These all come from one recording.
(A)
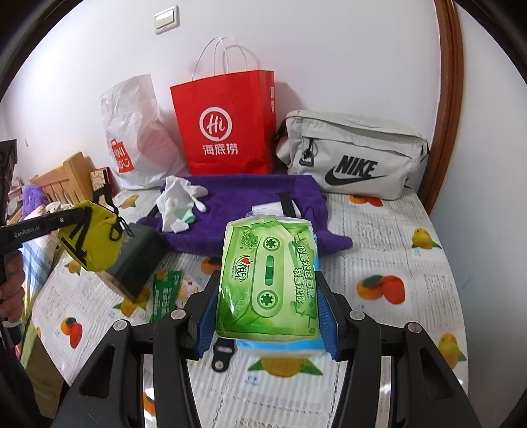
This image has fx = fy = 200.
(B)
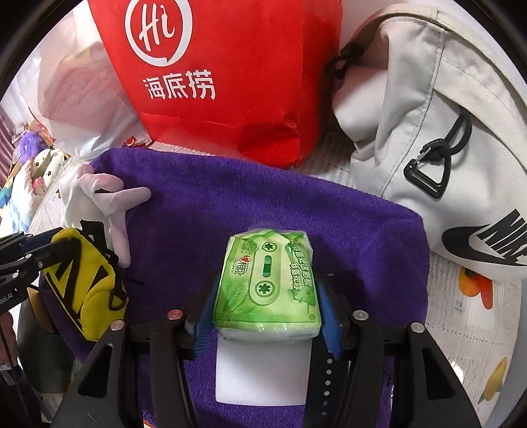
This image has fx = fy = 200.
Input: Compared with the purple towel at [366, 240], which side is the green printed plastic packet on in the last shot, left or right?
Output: left
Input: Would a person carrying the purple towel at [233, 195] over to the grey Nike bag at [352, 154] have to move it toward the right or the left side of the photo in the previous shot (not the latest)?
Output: right
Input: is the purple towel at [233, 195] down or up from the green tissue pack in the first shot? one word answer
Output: up
